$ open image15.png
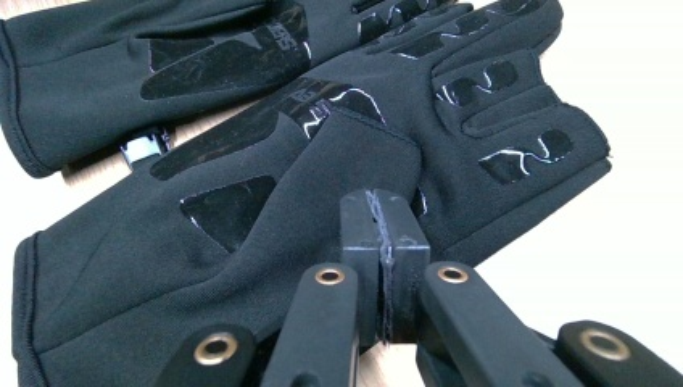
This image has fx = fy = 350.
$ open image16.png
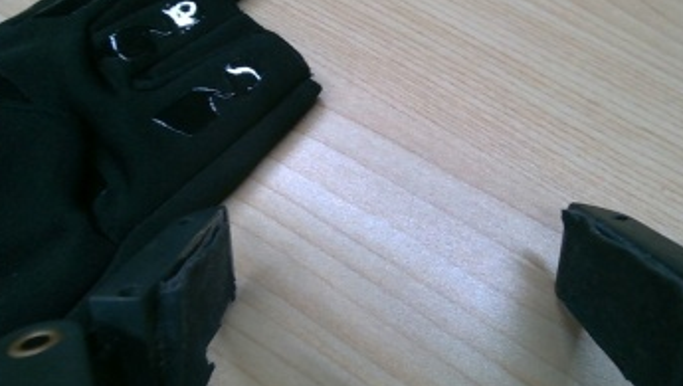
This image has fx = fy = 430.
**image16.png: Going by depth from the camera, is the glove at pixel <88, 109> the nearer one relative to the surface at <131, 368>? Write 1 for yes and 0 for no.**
0

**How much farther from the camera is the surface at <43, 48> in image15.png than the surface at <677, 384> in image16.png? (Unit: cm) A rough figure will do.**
11 cm

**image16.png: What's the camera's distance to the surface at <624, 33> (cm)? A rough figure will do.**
14 cm

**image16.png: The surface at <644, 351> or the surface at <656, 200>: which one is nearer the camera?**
the surface at <644, 351>

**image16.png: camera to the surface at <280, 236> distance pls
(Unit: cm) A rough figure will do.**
11 cm

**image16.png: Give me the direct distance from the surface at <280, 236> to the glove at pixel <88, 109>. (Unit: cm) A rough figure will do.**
6 cm

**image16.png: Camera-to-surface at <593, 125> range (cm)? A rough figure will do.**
12 cm

